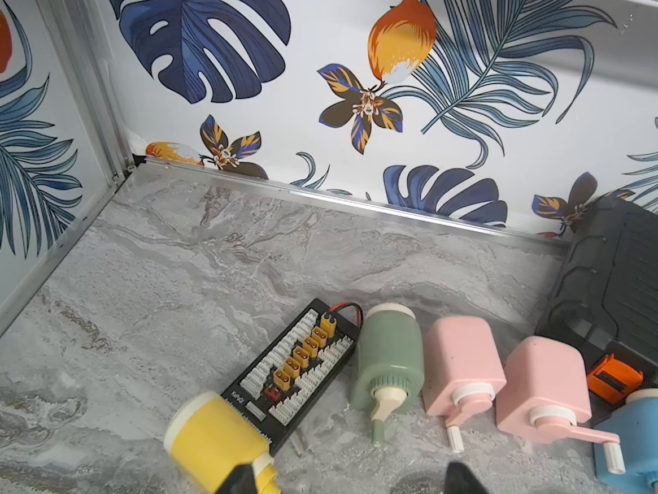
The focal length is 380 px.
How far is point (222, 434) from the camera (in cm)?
25.6
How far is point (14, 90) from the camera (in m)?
0.396
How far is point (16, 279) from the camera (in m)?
0.436
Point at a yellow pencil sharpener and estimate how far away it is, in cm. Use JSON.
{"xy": [210, 438], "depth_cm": 25.3}
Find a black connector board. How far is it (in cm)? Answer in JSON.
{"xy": [271, 406], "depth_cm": 34.0}
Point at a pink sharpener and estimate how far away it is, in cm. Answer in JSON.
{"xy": [463, 368], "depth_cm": 32.2}
